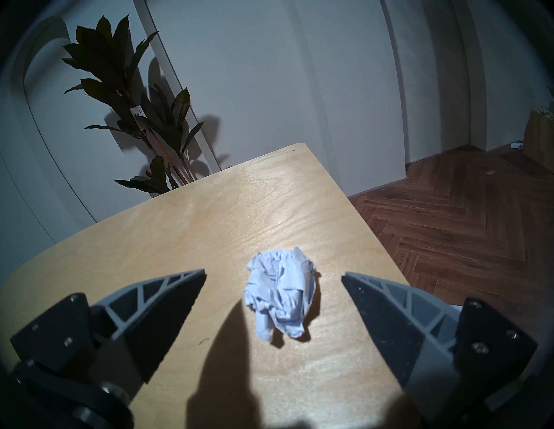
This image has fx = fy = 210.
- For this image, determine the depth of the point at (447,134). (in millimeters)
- 1484 mm.
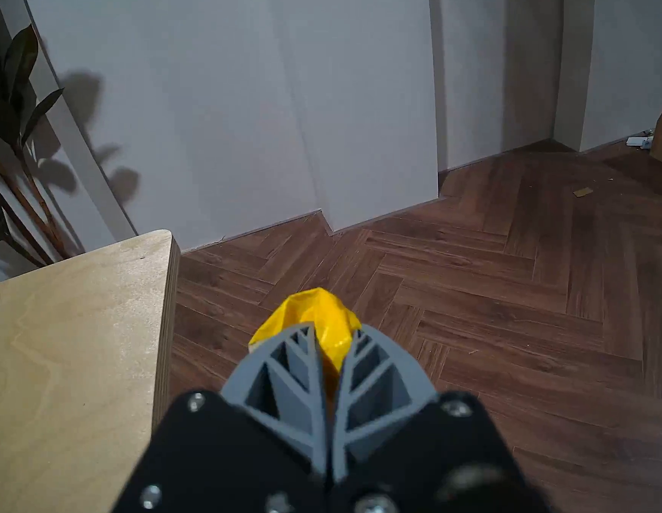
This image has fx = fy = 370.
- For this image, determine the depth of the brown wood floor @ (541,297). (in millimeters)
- 1075 mm.
